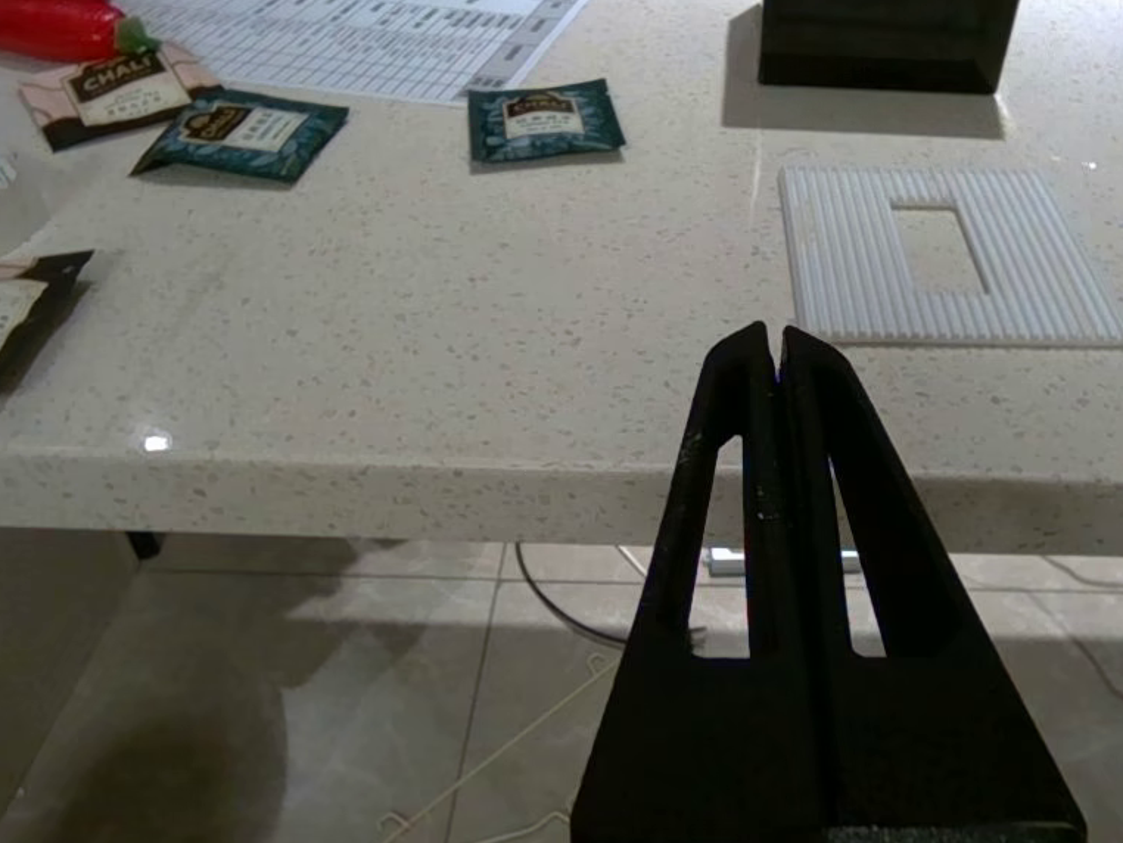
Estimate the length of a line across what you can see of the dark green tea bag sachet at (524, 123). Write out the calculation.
True span ~ 7.3 cm
Edge pixels: (471, 128), (614, 115)
Span in pixels = sqrt((614 - 471)**2 + (128 - 115)**2) = 144 px
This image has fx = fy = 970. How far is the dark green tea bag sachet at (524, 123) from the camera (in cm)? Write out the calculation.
Depth = focal length * true span / span in pixels = 970 * 7.3 / 144 = 49.2 cm
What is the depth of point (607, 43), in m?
0.58
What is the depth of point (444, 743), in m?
1.17
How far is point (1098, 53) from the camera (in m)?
0.58
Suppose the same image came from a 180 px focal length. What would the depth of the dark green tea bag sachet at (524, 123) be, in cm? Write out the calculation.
Depth = focal length * true span / span in pixels = 180 * 7.3 / 144 = 9.1 cm
